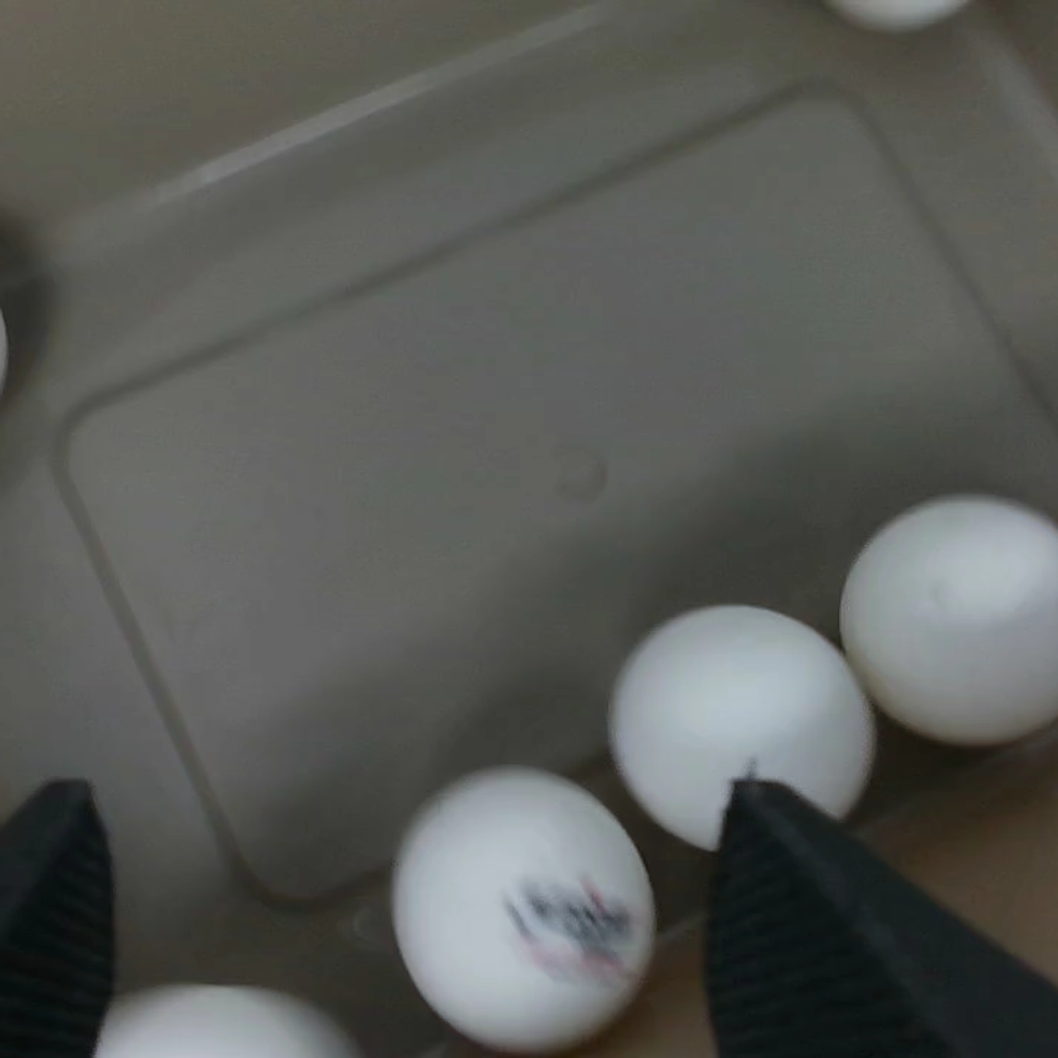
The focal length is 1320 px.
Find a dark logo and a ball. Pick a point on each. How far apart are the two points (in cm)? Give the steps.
Dark logo: pixel (572, 923), depth ≈ 18.8 cm
Ball: pixel (970, 597), depth ≈ 20.3 cm
Offset in the image plane ≈ 7.8 cm
Depth offset = 20.3 - 18.8 = 1.5 cm
Total distance = sqrt(offset in the image plane^2 + depth offset^2) = sqrt(7.8^2 + 1.5^2) = 7.9 cm
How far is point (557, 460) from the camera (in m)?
0.244
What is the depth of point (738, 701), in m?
0.202
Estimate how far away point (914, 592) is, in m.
0.208
